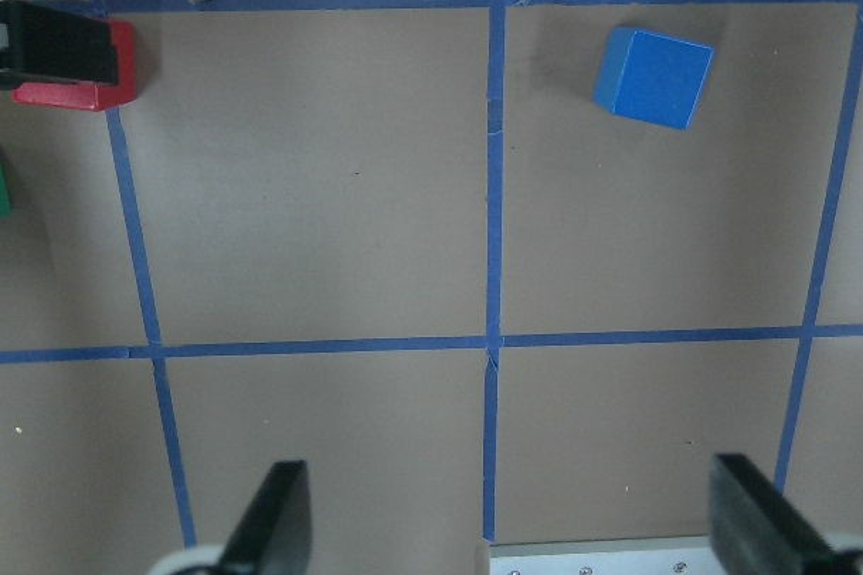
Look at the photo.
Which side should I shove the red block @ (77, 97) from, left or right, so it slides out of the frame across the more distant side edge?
left
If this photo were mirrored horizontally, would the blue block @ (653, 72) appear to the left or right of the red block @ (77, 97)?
left
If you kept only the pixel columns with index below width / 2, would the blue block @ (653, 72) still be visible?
no
